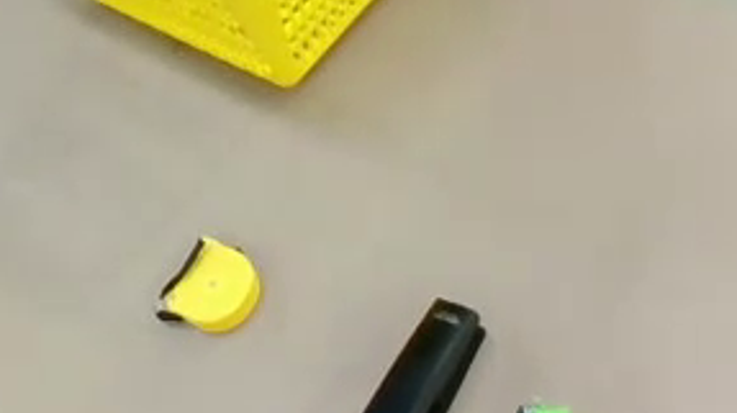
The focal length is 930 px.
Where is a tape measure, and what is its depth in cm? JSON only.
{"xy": [211, 286], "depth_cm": 62.3}
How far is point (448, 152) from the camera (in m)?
0.66
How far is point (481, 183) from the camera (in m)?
0.63
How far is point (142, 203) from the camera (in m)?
0.72
